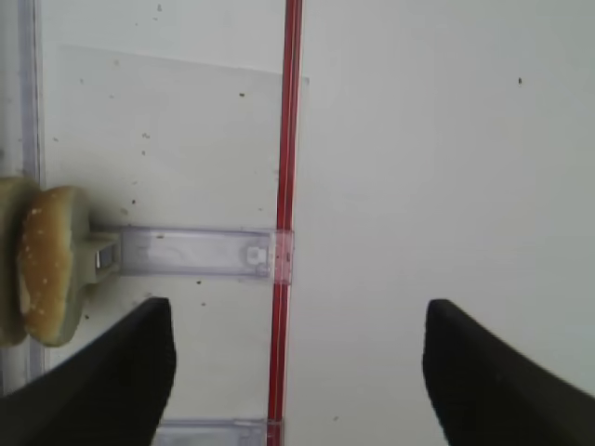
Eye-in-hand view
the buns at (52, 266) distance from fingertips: 159 mm
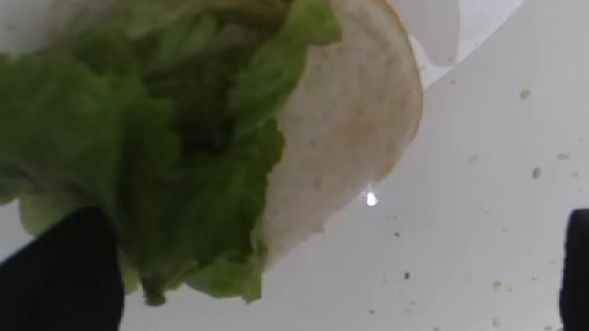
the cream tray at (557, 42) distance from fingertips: 83 mm
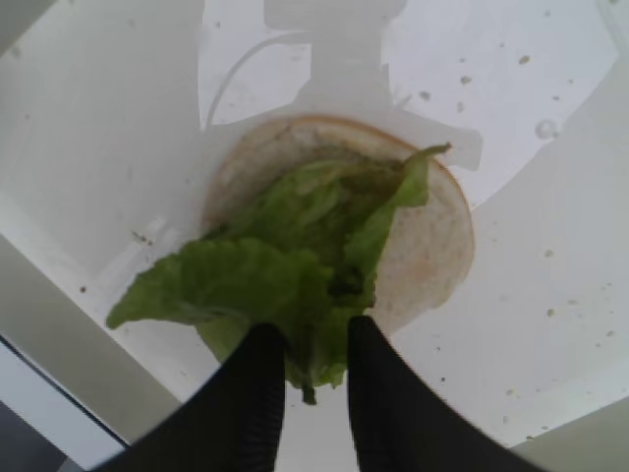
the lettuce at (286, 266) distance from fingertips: 25 mm
